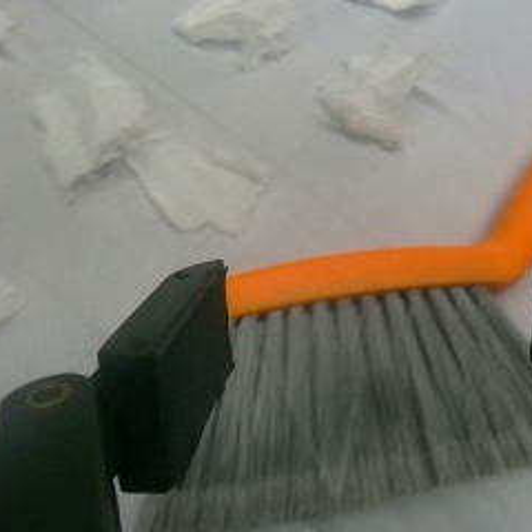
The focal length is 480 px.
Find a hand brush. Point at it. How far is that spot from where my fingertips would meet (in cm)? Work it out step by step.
Where the fingertips would meet: pixel (376, 293), depth ≈ 11.2 cm
Hand brush: pixel (380, 406), depth ≈ 15.6 cm
Ahead = object depth − fingertip depth = 15.6 − 11.2 = 4.4 cm
Right of the fingertips ≈ 0.5 cm
Down from the fingertips ≈ 3.9 cm
Distance = √(ahead² + right² + down²) = √(4.4² + 0.5² + 3.9²) = 5.9 cm
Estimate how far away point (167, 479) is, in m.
0.069
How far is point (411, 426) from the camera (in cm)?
15.5
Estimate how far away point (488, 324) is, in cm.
16.6
